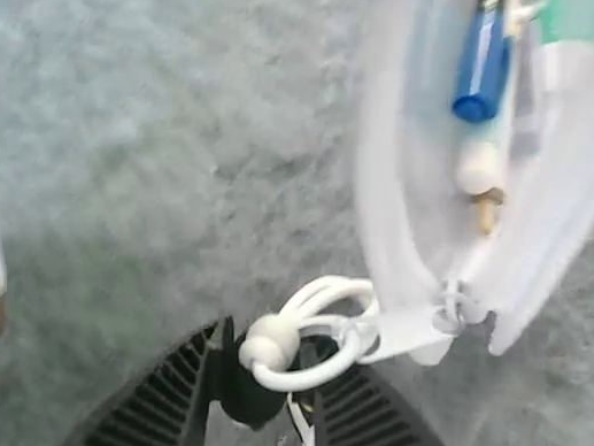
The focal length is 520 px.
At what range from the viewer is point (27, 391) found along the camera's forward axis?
0.176m

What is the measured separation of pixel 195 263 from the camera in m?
0.202

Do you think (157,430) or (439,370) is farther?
(439,370)

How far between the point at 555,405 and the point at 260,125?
0.549ft

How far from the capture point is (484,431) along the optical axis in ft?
0.649

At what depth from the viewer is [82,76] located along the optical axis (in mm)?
222

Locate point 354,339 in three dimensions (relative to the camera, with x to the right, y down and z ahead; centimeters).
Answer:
(1.3, 2.7, 11.8)

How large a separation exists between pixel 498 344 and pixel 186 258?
129mm

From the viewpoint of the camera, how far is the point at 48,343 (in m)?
0.183

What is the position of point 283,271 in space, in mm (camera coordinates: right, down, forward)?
(-6, 20, 206)

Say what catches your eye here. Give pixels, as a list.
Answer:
- blue pen (486, 58)
- white pen (478, 172)

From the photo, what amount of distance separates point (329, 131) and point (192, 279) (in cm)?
9.0

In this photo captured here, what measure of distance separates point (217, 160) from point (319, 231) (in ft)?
0.173

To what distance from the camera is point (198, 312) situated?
0.640 ft

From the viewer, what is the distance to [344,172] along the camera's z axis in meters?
0.227

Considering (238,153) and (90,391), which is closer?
(90,391)

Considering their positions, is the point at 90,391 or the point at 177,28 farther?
the point at 177,28

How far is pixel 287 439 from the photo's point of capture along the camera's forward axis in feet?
0.605
